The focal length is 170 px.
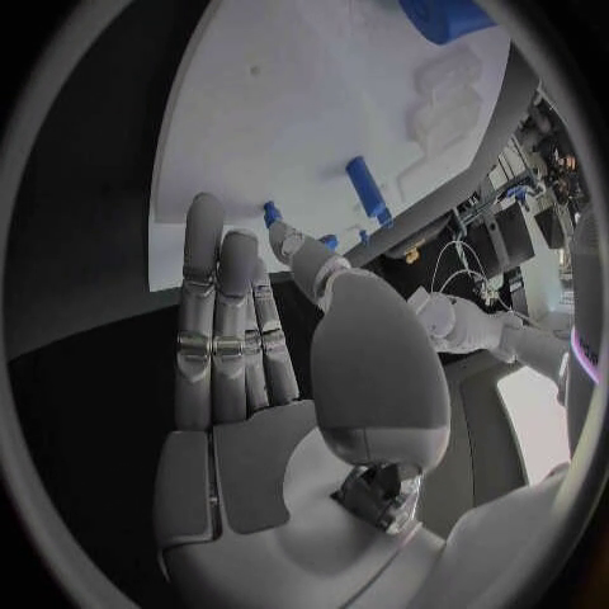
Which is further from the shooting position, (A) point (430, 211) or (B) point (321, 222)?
(A) point (430, 211)

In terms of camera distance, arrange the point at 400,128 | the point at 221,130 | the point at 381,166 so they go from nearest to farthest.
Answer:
the point at 221,130
the point at 400,128
the point at 381,166

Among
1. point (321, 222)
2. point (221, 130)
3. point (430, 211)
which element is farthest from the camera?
point (430, 211)

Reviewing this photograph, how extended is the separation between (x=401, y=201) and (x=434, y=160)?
0.305 feet

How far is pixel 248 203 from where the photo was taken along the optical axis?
0.400ft

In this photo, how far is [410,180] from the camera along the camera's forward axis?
186mm

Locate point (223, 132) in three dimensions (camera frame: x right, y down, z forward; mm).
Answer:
(-37, -67, 62)

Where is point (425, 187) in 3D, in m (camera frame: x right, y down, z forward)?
(0.218, -0.162, 0.221)

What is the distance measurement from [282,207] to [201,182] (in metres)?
0.080

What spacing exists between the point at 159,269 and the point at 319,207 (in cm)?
17.2

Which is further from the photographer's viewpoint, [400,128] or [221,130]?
[400,128]

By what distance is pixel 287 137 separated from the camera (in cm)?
8.3

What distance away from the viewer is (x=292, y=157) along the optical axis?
10.0 centimetres

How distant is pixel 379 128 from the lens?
9.8 centimetres

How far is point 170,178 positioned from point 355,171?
0.409ft

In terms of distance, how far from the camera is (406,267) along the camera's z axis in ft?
8.995

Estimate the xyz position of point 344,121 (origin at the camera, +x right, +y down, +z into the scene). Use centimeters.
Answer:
(2.9, -9.6, 8.5)

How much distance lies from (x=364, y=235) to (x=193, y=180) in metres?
0.260

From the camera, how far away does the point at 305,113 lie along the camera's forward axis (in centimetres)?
7.2

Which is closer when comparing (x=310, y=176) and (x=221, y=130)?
(x=221, y=130)

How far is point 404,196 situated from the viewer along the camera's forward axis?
229mm

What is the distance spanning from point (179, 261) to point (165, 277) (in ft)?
0.089

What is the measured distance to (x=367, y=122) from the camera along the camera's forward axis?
90 millimetres
